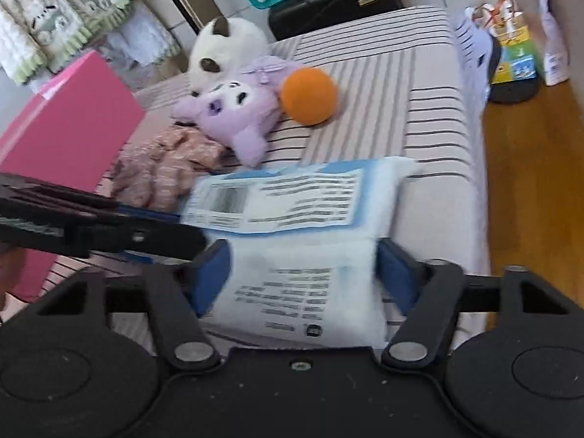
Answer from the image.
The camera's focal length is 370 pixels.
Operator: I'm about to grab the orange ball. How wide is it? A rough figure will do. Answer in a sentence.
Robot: The physical width of the orange ball comes out to 4 cm.
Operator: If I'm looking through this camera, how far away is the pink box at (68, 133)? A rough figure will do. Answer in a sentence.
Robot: The pink box at (68, 133) lies at roughly 34 cm from the camera.
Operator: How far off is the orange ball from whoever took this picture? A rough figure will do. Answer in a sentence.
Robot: From where the picture was taken, the orange ball is about 24 cm away.
